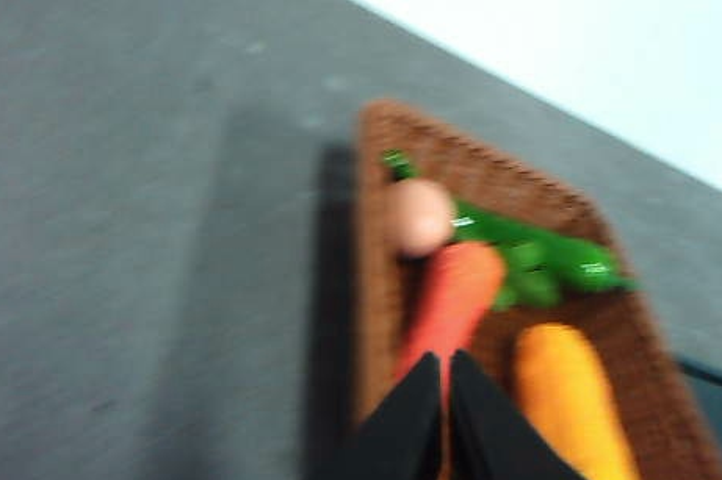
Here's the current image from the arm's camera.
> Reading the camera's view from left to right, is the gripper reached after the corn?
no
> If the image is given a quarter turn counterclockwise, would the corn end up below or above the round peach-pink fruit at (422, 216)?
above
